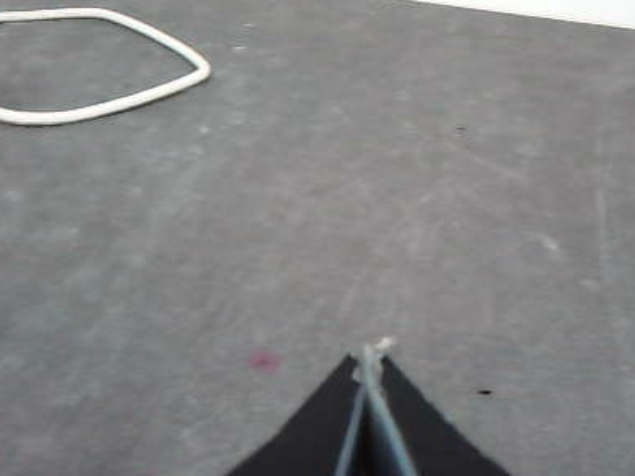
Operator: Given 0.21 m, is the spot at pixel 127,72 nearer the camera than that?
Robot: no
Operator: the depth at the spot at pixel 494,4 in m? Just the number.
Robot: 0.711
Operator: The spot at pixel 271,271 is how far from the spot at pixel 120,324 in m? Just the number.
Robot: 0.071
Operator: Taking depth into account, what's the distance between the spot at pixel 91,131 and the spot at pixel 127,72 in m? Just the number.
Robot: 0.091
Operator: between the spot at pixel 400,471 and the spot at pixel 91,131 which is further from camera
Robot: spot at pixel 91,131
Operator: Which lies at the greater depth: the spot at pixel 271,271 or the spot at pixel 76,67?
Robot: spot at pixel 76,67
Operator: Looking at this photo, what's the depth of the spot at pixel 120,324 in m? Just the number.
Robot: 0.307
